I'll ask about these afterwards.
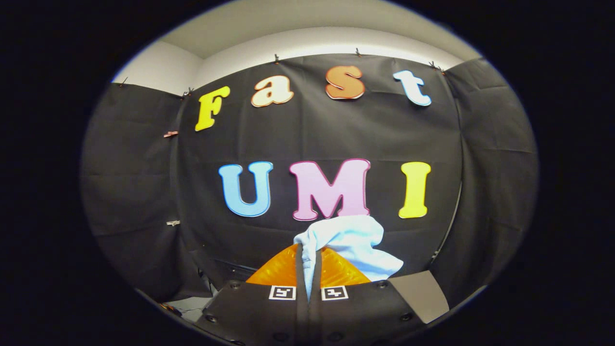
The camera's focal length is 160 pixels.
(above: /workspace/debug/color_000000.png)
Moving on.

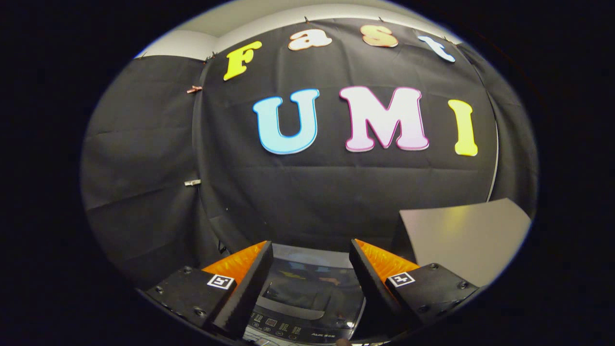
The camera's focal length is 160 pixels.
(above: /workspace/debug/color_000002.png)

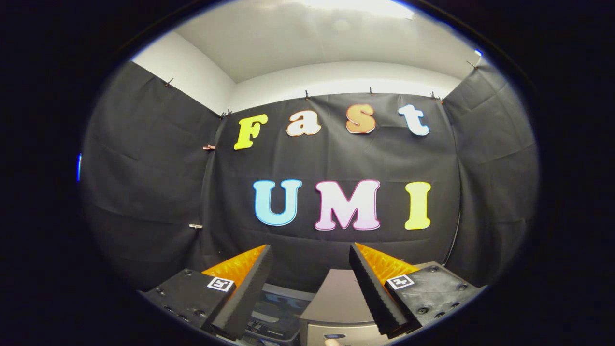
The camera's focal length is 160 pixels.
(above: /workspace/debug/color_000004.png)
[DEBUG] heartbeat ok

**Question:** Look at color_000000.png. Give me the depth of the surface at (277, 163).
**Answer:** 70.8cm

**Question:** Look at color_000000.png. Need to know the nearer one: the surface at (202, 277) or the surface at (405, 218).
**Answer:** the surface at (405, 218)

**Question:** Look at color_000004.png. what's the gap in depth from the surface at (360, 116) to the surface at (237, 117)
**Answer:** 32.2cm

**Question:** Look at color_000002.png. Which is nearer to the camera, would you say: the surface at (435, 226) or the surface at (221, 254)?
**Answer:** the surface at (435, 226)

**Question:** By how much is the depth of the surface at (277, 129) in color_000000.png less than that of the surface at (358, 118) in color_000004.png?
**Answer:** 22.3cm

